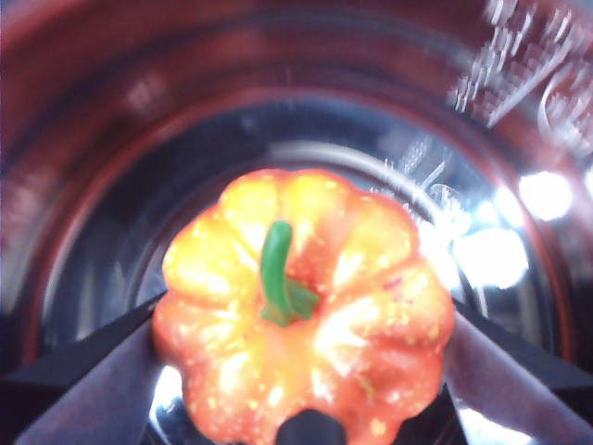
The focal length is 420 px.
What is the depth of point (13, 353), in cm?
13.6
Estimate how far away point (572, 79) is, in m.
0.116
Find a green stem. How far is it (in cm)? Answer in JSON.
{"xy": [279, 279], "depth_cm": 8.8}
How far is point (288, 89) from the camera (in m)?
0.175
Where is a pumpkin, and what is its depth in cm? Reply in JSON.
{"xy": [301, 348], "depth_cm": 9.5}
